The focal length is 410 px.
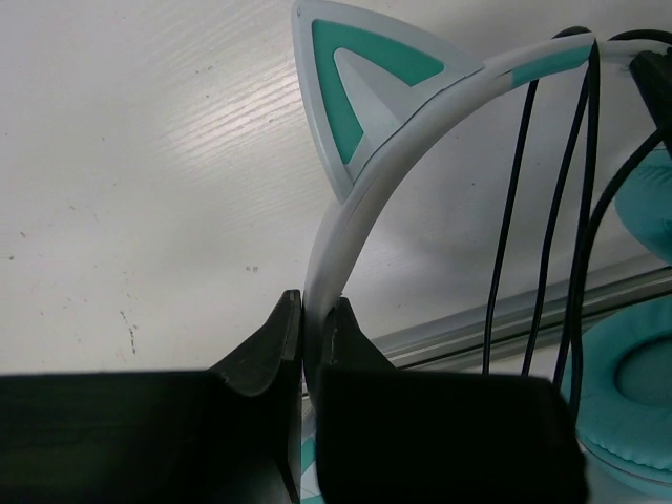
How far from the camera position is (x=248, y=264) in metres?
0.288

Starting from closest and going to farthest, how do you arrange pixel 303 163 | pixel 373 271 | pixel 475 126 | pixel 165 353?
pixel 475 126, pixel 303 163, pixel 373 271, pixel 165 353

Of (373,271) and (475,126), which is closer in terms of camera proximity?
(475,126)

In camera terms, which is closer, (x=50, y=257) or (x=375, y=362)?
(x=375, y=362)

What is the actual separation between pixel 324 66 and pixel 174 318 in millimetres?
263

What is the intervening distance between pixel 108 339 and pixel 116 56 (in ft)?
0.703

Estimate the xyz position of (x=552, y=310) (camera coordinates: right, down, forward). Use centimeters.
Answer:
(14.6, 3.7, 27.6)

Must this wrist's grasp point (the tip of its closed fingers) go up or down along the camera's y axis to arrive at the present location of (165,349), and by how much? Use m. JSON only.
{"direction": "down", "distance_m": 0.058}

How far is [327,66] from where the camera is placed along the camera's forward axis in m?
0.103

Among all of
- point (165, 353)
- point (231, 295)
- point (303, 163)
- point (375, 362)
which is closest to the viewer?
point (375, 362)

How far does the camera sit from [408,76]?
0.344ft

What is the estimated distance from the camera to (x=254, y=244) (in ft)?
0.923

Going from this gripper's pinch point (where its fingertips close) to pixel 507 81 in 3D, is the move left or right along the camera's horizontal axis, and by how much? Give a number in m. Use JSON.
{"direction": "right", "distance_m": 0.050}

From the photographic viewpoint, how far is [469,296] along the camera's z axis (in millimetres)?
278

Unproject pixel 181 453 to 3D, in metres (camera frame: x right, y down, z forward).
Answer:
(-0.013, 0.016, 0.034)

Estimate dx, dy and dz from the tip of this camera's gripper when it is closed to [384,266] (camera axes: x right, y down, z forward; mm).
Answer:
(39, -10, 127)

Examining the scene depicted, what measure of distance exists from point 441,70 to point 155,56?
0.200 m

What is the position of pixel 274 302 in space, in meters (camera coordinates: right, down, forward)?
(-0.044, 0.034, 0.299)

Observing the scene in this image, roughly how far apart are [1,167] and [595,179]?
38.3 centimetres

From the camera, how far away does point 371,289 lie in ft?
0.935

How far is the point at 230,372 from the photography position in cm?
7.6

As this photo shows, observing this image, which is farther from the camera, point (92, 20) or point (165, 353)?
point (165, 353)

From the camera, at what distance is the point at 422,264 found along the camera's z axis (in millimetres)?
272

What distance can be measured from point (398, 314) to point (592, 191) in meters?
0.140

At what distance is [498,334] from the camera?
0.949 ft

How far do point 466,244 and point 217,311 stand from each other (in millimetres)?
184

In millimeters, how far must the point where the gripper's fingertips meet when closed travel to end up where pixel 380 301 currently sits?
144
